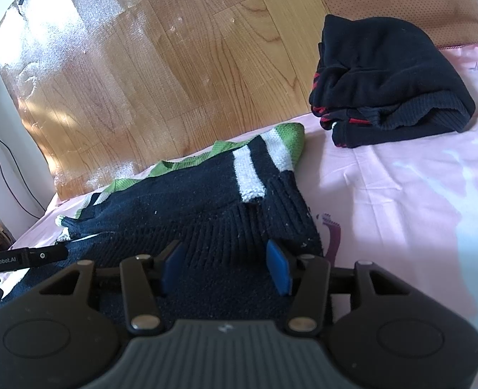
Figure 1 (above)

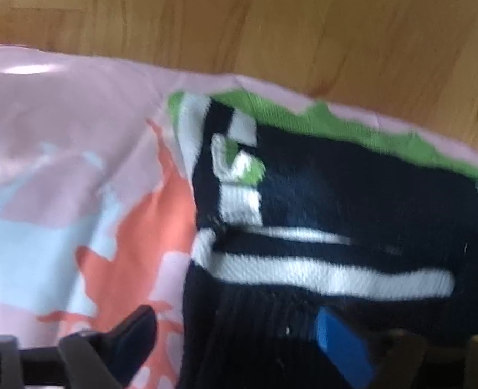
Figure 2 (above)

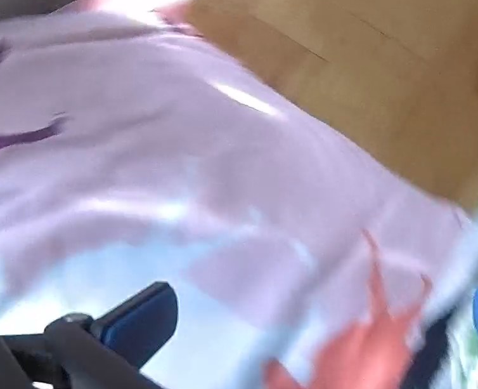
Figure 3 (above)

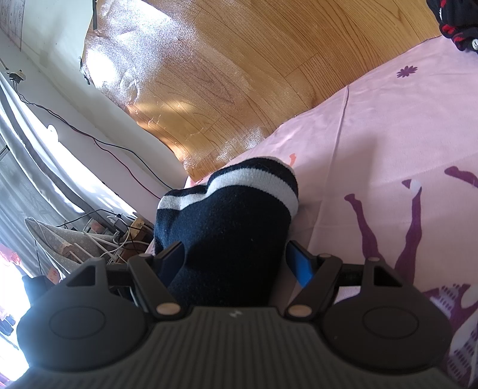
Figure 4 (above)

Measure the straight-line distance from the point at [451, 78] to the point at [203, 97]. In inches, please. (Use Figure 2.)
~13.0 inches
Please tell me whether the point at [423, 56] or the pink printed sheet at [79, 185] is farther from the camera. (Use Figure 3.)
It's the point at [423, 56].
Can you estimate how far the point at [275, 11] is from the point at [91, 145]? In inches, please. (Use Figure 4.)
It's about 40.3 inches.
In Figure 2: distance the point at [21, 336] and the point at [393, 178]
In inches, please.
They're about 10.9 inches apart.
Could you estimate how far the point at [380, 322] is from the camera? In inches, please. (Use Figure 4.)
The camera is 1.8 inches from the point at [380, 322].
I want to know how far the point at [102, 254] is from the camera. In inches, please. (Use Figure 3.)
Estimated at 7.9 inches.
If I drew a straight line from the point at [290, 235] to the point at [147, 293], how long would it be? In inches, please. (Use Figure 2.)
About 3.4 inches.
